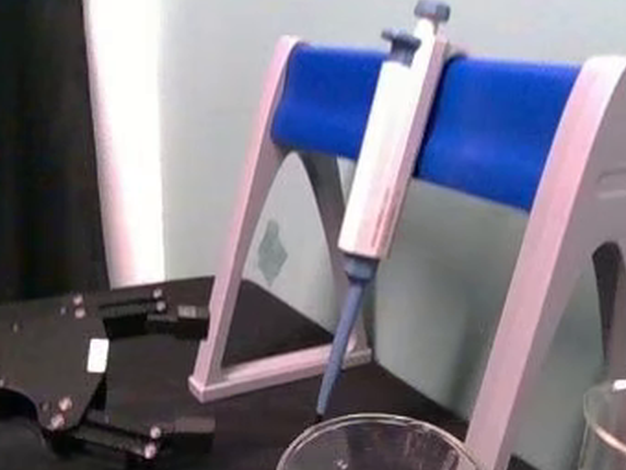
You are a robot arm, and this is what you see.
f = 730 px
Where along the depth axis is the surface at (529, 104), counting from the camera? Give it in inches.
13.6 in

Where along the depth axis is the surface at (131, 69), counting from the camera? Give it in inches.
40.3 in

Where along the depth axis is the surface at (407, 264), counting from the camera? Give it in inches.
23.6 in

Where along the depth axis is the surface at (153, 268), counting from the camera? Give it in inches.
43.9 in

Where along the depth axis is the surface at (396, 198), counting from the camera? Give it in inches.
15.5 in

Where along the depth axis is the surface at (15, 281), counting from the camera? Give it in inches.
38.9 in

